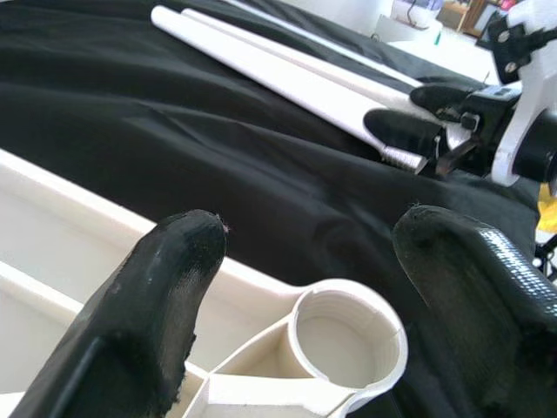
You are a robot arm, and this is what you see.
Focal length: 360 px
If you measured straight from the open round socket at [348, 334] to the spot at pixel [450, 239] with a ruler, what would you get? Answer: 13.0 cm
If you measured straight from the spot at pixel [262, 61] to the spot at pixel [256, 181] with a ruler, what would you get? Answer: 17.7 cm
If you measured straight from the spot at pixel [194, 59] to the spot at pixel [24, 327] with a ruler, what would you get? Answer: 34.5 cm
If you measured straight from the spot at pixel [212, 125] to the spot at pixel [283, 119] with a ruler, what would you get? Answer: 7.2 cm
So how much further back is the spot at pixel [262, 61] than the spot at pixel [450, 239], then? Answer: 30.6 cm
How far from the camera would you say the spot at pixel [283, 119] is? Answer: 34.7 cm
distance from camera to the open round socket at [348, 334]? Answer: 19.0 cm
